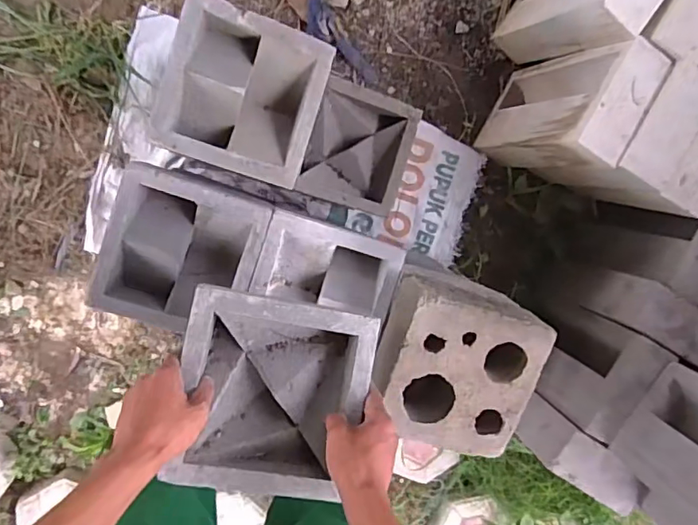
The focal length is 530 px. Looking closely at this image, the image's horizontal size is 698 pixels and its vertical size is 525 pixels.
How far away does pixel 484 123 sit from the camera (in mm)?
1200

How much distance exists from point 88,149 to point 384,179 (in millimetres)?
640

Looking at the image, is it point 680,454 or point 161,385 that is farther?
point 680,454

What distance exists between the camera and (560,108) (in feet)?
3.16

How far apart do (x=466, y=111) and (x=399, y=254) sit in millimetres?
589

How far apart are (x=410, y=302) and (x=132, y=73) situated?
786 millimetres

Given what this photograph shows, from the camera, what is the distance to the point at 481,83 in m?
1.19

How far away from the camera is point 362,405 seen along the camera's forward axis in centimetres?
57.4

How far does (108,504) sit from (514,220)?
102.8 centimetres

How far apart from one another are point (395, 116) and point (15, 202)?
81.4cm

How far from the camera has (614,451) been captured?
3.088ft

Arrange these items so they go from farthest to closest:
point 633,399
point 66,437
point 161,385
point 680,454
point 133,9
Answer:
point 66,437, point 133,9, point 633,399, point 680,454, point 161,385

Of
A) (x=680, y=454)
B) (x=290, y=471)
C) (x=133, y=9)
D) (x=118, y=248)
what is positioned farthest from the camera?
(x=133, y=9)

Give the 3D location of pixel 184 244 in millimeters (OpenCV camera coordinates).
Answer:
(-230, -25, 740)

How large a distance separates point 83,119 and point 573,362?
43.52 inches

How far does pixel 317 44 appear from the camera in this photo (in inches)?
27.22

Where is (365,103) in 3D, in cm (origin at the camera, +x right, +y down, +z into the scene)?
(2.9, -27.6, 91.6)

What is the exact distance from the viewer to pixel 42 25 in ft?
3.45

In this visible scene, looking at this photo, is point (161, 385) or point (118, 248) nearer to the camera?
point (161, 385)

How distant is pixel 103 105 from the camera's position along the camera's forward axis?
1.09 metres

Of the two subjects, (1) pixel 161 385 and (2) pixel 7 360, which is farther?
(2) pixel 7 360

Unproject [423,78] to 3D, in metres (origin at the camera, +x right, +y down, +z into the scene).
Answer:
(0.167, -0.410, 1.170)

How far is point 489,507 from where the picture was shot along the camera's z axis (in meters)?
1.30
